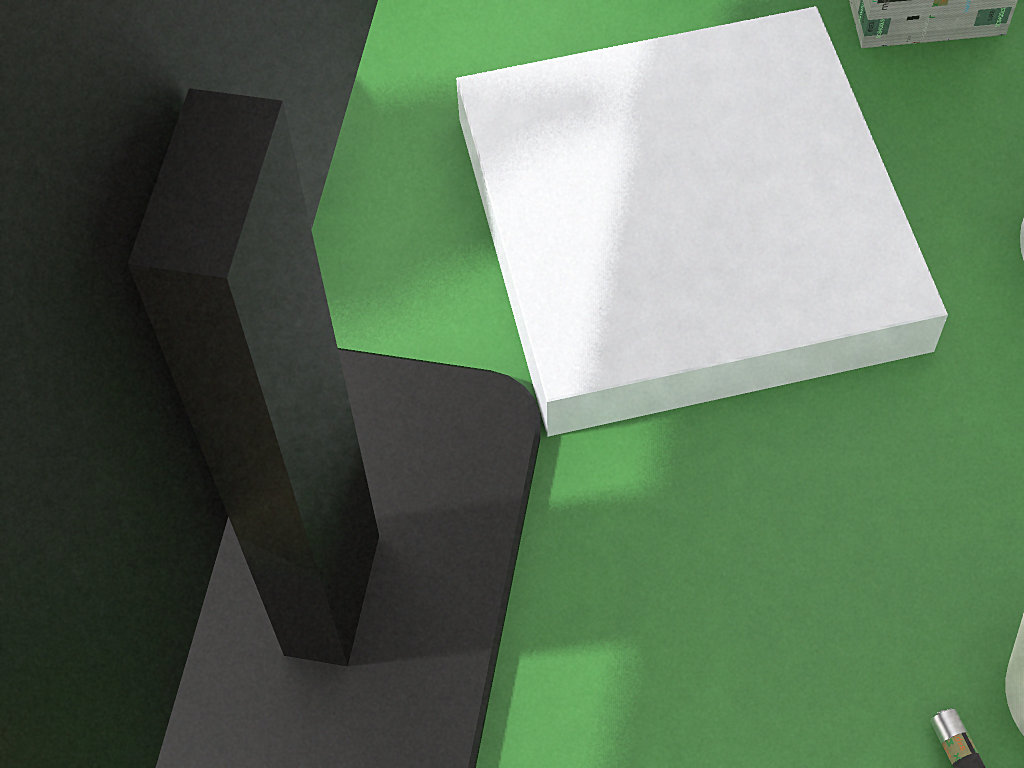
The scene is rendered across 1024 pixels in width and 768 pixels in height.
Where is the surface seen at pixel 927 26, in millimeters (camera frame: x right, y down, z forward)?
(193, -166, 791)

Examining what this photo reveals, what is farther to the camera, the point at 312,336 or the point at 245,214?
the point at 312,336

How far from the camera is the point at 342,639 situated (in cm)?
62.8

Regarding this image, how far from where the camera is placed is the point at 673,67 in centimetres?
75.8

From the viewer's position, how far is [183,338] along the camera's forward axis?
44.2 centimetres

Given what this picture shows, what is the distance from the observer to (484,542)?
670 millimetres

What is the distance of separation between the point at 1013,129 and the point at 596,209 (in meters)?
0.204

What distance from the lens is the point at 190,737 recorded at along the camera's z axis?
634 mm

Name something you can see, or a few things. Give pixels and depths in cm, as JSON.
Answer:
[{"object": "battery", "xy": [956, 740], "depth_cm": 62.6}]

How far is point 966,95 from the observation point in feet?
2.579

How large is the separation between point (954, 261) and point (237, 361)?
0.398 m

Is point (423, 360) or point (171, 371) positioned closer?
point (171, 371)

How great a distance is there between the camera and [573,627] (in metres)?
0.663

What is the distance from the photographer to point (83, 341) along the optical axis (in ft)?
1.302

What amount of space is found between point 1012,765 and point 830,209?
0.237 m

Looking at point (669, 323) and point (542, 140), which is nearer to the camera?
point (669, 323)

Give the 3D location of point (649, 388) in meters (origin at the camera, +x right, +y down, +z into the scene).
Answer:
(0.055, 0.002, 0.688)

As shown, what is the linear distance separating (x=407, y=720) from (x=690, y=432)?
0.168 metres
